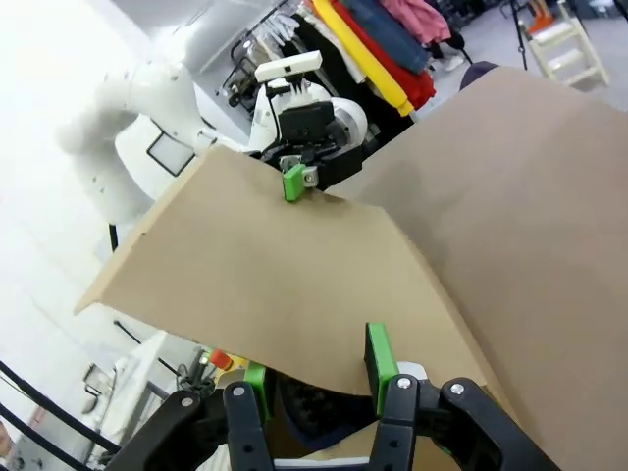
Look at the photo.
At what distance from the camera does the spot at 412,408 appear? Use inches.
3.6 inches
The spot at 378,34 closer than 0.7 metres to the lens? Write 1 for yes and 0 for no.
0
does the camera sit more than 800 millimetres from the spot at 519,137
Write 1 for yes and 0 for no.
0
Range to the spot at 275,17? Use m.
1.597 metres
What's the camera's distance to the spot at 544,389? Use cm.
19.1 centimetres
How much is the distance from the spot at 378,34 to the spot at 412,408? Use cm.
167.9 centimetres
